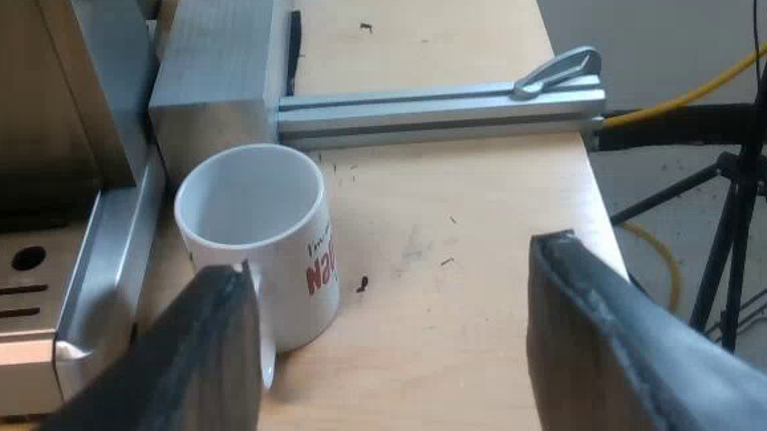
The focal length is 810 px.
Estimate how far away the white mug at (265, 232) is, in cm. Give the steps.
Actual size ≈ 12.1 cm
Edge pixels: (219, 153), (323, 330)
Apparent size = √((323 - 219)² + (330 - 153)²) = 205 px
Depth = focal length × actual size / apparent size = 810 × 12.1 / 205 = 47.8 cm
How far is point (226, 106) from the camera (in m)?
0.54
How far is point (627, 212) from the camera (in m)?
1.39
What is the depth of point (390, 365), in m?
0.46
